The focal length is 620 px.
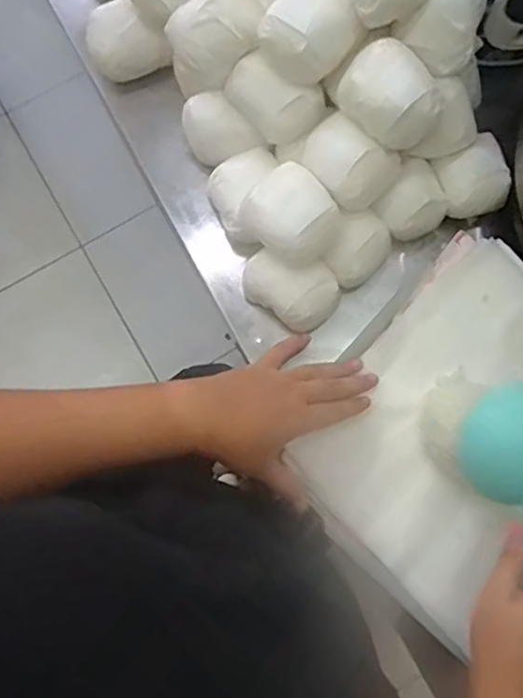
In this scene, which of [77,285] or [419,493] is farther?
[77,285]

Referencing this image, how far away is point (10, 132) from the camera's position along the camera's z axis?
5.065ft

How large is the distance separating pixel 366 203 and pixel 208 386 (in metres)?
0.21

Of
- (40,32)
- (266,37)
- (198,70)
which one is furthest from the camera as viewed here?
(40,32)

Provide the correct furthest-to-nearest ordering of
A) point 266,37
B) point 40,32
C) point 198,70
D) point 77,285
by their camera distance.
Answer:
1. point 40,32
2. point 77,285
3. point 198,70
4. point 266,37

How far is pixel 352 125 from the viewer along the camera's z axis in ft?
1.68

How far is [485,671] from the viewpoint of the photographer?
1.402 ft

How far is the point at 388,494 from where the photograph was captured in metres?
0.55

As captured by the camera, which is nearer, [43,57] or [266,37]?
[266,37]

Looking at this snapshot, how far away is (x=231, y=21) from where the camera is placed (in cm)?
51.5

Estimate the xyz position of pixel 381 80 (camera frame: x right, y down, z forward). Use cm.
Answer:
(9.6, -21.4, 47.4)

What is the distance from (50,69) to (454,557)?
188.5cm

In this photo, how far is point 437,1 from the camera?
0.48m

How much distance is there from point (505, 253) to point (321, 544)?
30.4 cm

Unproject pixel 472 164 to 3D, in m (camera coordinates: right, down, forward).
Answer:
(0.190, -0.166, 0.534)

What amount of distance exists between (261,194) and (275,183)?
15mm

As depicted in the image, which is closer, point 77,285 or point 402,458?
point 402,458

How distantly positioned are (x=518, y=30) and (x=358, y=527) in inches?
18.28

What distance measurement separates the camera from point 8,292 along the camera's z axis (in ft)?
4.94

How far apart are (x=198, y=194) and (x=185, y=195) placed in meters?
0.01

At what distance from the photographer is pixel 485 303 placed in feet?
1.81

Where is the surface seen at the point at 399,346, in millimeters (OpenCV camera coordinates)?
(127, -3, 559)

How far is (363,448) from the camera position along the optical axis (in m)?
0.55
